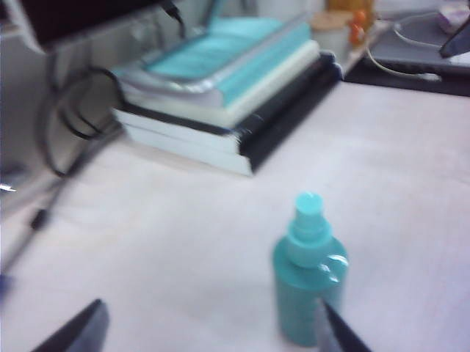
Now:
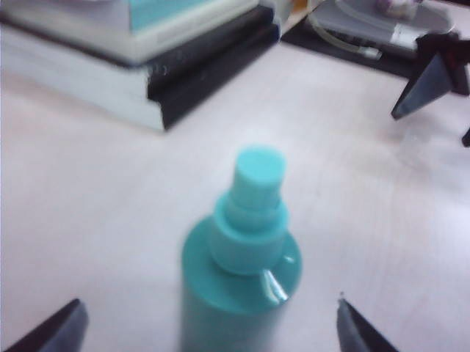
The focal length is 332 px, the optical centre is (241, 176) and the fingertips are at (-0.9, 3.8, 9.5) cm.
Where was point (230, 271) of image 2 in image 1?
[300, 266]
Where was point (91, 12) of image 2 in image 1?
[196, 100]
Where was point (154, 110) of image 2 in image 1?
[244, 161]
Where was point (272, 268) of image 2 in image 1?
[326, 262]
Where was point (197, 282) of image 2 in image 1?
[283, 274]
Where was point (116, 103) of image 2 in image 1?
[216, 159]
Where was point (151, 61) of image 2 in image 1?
[239, 126]
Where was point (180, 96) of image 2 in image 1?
[262, 147]
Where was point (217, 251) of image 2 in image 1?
[292, 255]
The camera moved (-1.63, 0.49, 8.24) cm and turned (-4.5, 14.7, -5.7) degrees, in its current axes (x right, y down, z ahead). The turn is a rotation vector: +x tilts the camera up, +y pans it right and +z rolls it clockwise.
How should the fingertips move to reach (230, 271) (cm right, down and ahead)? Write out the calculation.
Match in image 1: (300, 266)
Lens distortion: small
With the camera's turn undone = (300, 266) rotated by (4.5, -14.7, 5.7) degrees = (206, 239)
Disparity in y = 239 - 271 = -32 px
Pixels from centre = 239 - 176 = 63 px
Depth = (focal length * move down - pixels from centre * move ahead) / disparity = (332 * 0.49 - 63 * 8.24) / (-32) = (162.68 - 519.12) / (-32) = -356.44 / (-32) = 11.1 cm
Right of the camera = (x - centre x) * depth / focal length = (230 - 241) * 11.1 / 332 = -0.4 cm
Down from the camera = (y - centre y) * depth / focal length = (271 - 176) * 11.1 / 332 = 3.2 cm
From the fingertips = (right, down, depth) - fingertips = (-0.4, 3.2, 11.1) - (-0.9, 3.8, 9.5) = (0.5, -0.6, 1.6) cm
Would the fingertips close on that exact spot? no
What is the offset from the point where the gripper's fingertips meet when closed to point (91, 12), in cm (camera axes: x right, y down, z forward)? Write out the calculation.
Match in image 1: (196, 100)
Lens distortion: small
With the camera's turn undone = (196, 100) rotated by (4.5, -14.7, 5.7) degrees = (112, 57)
Disparity in y = 57 - 12 = 45 px
Pixels from centre = 57 - 176 = -119 px
Depth = (focal length * move down - pixels from centre * move ahead) / disparity = (332 * 0.49 - (-119) * 8.24) / 45 = (162.68 - (-980.56)) / 45 = 1143.24 / 45 = 25.4 cm
Right of the camera = (x - centre x) * depth / focal length = (91 - 241) * 25.4 / 332 = -11.5 cm
Down from the camera = (y - centre y) * depth / focal length = (12 - 176) * 25.4 / 332 = -12.5 cm
From the fingertips = (right, down, depth) - fingertips = (-11.5, -12.5, 25.4) - (-0.9, 3.8, 9.5) = (-10.6, -16.3, 15.9) cm
Would the fingertips close on that exact spot? no
